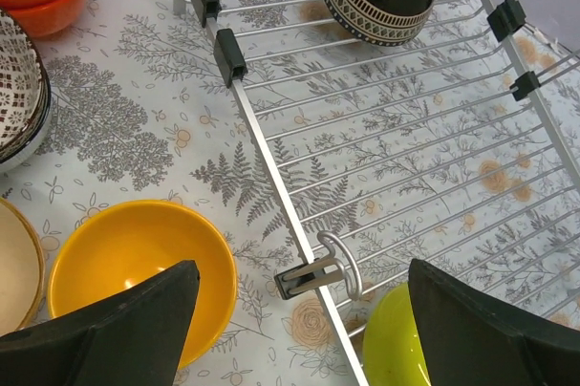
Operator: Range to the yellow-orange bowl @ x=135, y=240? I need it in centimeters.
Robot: around 26.0 centimetres
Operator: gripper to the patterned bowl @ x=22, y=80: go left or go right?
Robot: left
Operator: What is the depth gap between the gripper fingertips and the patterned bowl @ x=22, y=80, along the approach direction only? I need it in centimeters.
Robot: around 15.4 centimetres
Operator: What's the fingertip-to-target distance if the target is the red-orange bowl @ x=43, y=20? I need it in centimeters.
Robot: around 27.4 centimetres
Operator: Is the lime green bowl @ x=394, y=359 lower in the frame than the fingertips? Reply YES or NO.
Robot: YES
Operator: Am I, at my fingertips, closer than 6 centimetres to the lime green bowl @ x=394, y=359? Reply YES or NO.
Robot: NO
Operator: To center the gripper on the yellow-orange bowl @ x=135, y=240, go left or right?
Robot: left
